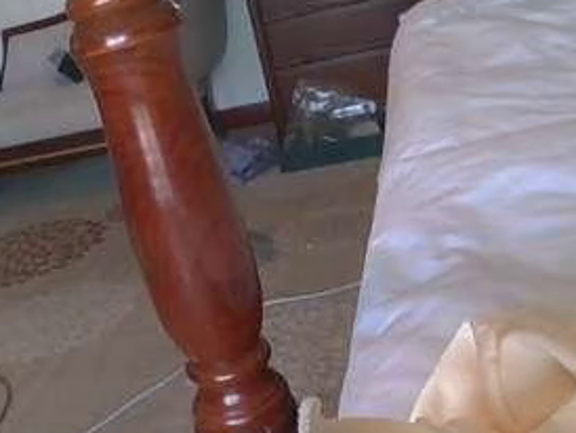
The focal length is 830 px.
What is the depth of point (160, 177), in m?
0.657
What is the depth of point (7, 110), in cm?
331.9
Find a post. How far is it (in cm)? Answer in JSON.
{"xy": [150, 143], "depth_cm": 64.6}
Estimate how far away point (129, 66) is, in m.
0.617
